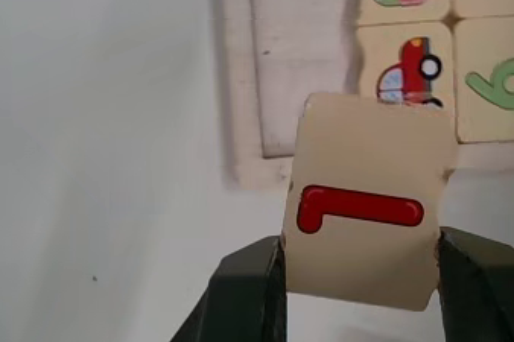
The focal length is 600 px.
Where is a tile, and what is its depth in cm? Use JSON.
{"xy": [502, 52], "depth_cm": 17.5}
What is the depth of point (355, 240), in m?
0.098
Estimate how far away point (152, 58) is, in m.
0.169
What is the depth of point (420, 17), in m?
0.171
